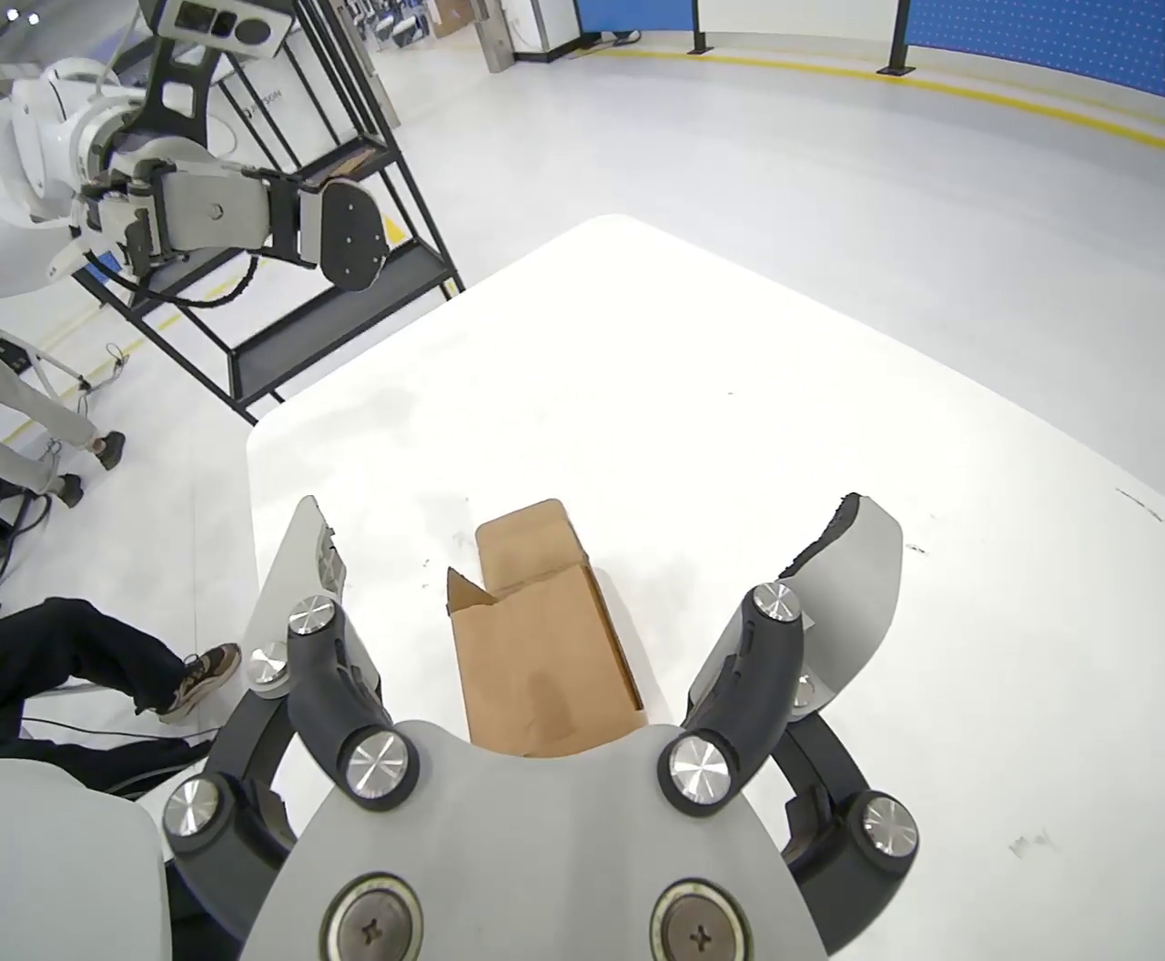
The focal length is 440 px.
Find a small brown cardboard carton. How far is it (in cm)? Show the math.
Pixel: (548, 685)
Edge pixels: (458, 665), (606, 610)
Span in the image = √((606 - 458)² + (665 - 610)²) = 158 px
Actual span ≈ 8.2 cm
Depth = focal length × actual span / span in the image = 440 × 8.2 / 158 = 22.8 cm
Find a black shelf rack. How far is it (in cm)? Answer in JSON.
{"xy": [419, 268], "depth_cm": 121.0}
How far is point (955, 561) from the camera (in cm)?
25.7
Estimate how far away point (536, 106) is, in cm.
297.8
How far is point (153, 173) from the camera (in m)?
0.201
